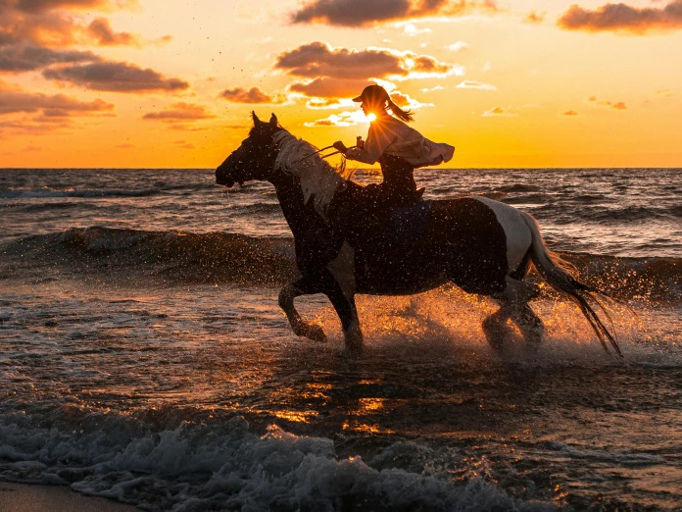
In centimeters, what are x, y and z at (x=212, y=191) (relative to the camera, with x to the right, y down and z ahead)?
(-853, -426, 4635)

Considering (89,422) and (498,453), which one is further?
(89,422)

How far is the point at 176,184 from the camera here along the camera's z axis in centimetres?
5861

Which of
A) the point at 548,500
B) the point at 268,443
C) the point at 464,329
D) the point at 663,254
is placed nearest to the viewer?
the point at 548,500

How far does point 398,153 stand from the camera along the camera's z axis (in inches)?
247

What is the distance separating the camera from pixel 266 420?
199 inches

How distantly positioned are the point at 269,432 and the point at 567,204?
971 inches

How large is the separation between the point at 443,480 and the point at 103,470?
229 centimetres

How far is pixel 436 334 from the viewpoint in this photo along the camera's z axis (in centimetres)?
772

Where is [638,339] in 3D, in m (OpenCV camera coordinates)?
(3.21, 0.90, 7.44)

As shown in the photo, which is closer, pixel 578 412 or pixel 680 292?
pixel 578 412

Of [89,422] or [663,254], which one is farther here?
[663,254]

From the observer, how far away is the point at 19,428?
208 inches

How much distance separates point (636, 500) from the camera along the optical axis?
12.4 feet

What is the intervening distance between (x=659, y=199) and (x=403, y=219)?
2615 centimetres

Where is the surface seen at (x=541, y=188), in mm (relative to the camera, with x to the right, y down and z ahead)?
(11116, -3724, 38330)

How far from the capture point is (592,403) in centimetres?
547

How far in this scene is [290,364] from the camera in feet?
22.6

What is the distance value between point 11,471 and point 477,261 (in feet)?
13.6

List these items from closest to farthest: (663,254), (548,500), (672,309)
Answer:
1. (548,500)
2. (672,309)
3. (663,254)

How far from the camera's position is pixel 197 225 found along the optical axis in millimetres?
24350

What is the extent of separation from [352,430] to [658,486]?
79.2 inches

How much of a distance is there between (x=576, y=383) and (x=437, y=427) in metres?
1.73
